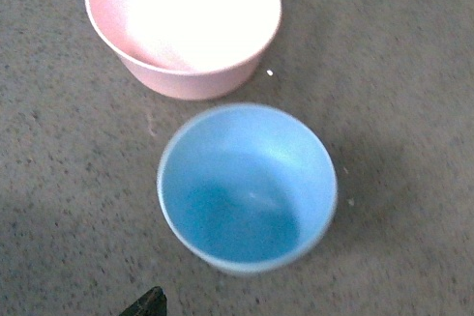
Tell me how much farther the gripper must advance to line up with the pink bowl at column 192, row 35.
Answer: 23.2 cm or so.
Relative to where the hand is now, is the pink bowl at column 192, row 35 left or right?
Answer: Going by the photo, left.
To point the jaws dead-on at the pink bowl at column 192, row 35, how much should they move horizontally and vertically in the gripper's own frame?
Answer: Move 8.3 cm left and 4.0 cm up.
